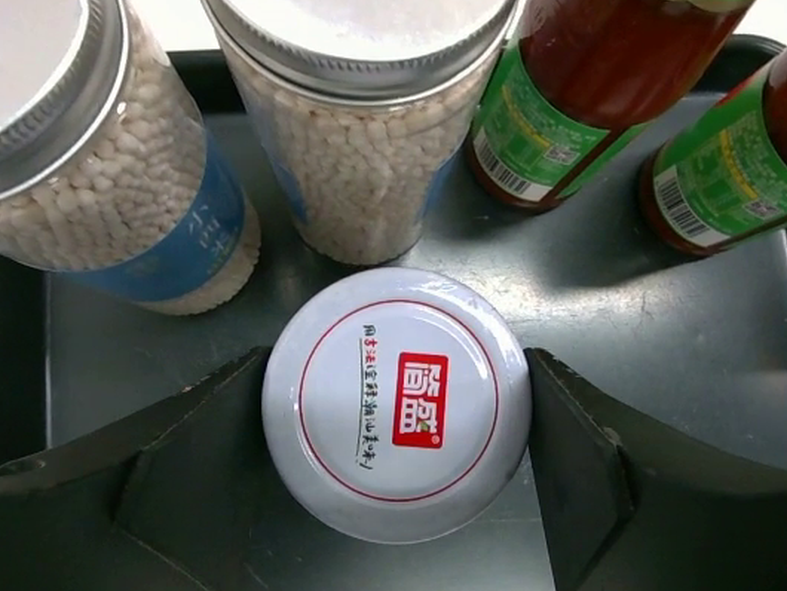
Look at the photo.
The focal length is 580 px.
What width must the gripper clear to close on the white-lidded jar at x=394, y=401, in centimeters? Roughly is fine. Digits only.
6
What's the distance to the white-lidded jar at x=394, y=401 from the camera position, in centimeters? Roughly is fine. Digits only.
12
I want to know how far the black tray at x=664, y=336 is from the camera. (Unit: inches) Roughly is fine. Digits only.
10
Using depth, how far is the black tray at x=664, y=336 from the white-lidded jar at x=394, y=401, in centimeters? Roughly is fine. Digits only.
16
